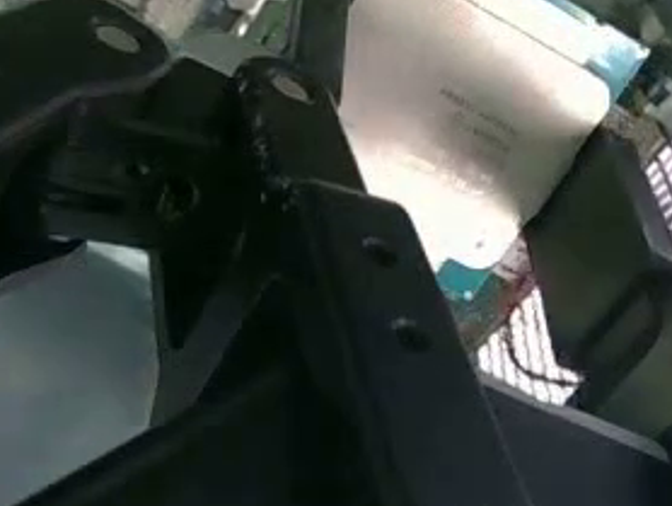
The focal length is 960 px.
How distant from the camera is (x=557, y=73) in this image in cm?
14.0

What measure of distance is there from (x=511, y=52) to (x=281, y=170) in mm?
58

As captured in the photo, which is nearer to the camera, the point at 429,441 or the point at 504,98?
the point at 429,441

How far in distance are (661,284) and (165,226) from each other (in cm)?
6.3

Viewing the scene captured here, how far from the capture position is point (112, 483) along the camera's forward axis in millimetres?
67

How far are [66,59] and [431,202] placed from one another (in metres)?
0.069

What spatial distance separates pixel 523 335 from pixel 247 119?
0.741 feet

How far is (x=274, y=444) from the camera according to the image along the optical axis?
0.075 metres

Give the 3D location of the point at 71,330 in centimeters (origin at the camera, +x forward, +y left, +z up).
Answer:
(32.5, 8.7, -2.5)

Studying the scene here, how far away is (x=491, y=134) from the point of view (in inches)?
5.71

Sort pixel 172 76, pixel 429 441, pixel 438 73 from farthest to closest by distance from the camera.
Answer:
pixel 438 73 → pixel 172 76 → pixel 429 441

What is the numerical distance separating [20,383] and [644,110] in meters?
0.209

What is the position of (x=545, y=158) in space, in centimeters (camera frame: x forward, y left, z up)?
(14.7, -3.3, 1.5)

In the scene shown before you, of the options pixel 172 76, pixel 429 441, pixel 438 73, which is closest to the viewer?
pixel 429 441

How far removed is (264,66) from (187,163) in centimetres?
1.6

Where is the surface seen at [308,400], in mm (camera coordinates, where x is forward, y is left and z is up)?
(80, 2, -12)

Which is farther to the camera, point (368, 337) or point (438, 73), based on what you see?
point (438, 73)

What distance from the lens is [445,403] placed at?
2.93 inches

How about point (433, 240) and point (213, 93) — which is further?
point (433, 240)

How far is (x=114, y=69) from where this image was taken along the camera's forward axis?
100mm

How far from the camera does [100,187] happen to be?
10.4 centimetres

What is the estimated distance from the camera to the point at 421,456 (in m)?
0.069

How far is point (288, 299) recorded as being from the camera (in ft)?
0.286
